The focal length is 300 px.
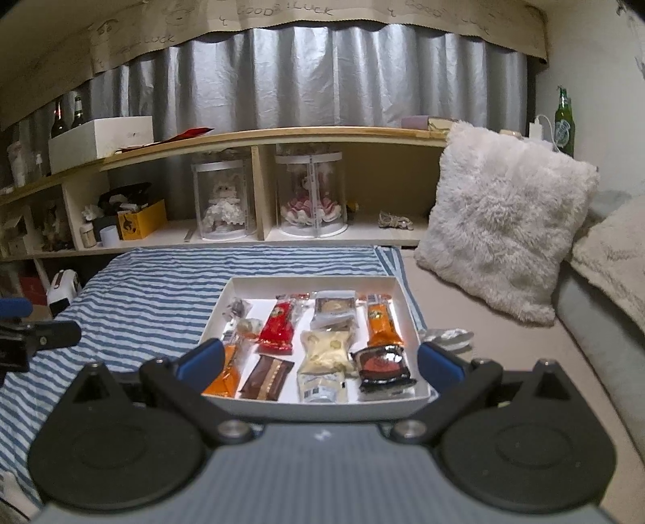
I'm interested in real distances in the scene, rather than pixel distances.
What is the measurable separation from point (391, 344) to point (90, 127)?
930 mm

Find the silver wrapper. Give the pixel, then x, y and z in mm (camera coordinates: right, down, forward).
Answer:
(447, 336), at (215, 110, 482)

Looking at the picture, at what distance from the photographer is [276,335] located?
18.42 inches

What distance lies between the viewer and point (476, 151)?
546 millimetres

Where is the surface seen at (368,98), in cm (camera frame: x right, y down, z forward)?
(15.2, -58.3, 87.3)

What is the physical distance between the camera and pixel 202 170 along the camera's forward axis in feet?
2.34

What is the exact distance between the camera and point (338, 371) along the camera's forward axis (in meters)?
0.42

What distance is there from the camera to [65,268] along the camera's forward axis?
856 millimetres

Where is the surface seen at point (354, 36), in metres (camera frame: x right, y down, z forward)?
(0.104, -0.800, 0.772)

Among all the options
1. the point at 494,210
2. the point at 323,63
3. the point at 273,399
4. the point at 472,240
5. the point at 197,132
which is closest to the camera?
the point at 273,399

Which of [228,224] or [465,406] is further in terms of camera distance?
[228,224]

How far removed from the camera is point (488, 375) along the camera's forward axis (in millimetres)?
75

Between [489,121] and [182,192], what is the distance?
46.39 inches

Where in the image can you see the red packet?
(278,326)

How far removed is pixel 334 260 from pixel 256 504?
0.67m

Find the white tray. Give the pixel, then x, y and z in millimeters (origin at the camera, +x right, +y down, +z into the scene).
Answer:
(314, 282), at (-17, 17, 570)

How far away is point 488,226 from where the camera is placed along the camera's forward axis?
20.71 inches

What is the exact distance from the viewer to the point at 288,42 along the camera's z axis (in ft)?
2.58

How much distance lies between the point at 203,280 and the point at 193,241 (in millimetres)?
238
